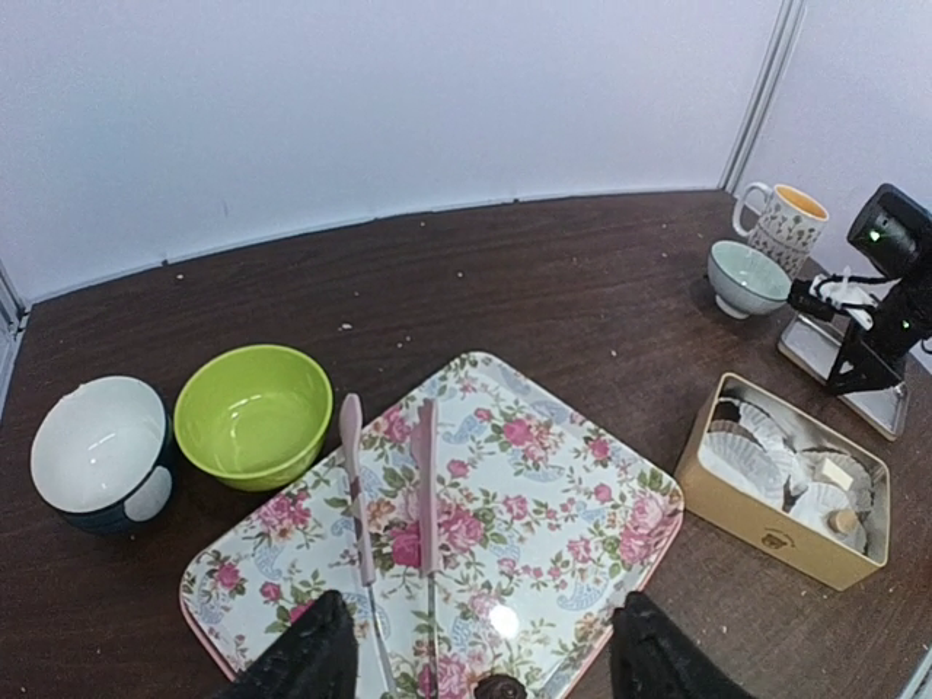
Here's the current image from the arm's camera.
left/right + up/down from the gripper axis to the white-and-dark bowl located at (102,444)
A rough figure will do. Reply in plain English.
The sideways and vertical offset from the gripper's axis to the white-and-dark bowl located at (102,444) is 0.28 m left and 0.09 m down.
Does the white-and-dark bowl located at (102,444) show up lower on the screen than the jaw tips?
No.
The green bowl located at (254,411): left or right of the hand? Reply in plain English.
The lateral correction needed for the green bowl located at (254,411) is to the left.
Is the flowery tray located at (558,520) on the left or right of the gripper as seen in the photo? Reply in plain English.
Relative to my fingers, the flowery tray is on my right.
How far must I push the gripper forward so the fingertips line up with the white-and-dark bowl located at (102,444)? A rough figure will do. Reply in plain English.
In the pointing direction, the distance still to close between the jaws and the white-and-dark bowl located at (102,444) is 0.17 m.
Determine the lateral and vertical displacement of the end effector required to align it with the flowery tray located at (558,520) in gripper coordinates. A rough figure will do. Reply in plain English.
In the end effector's frame, pointing the fingers straight at the flowery tray located at (558,520) calls for a shift of 0.05 m right and 0.14 m down.
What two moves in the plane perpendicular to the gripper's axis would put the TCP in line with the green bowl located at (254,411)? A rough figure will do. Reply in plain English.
To center the green bowl located at (254,411) on the tool axis, the gripper moves 0.18 m left and 0.09 m down.
